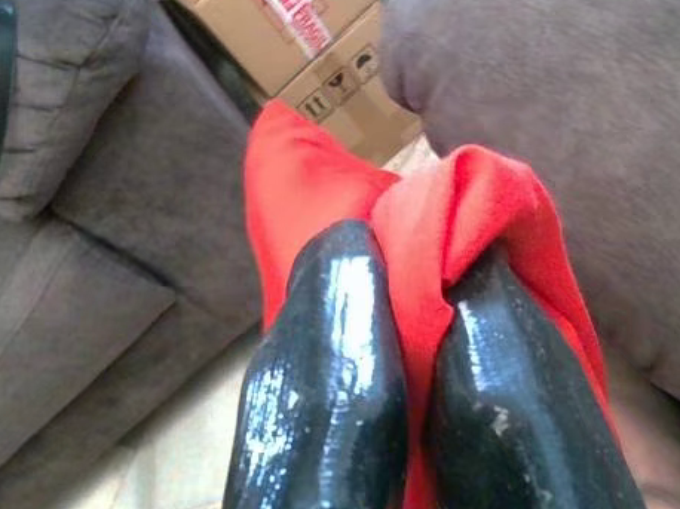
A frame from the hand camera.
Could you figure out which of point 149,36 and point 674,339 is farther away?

point 149,36

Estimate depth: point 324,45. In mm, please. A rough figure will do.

929 mm

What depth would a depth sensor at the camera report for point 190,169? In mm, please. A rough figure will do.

748 mm

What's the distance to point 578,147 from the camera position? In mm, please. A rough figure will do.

188 mm

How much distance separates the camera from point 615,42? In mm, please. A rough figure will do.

182 mm

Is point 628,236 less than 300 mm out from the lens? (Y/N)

Y

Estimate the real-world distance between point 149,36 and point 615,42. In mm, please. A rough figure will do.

599 mm

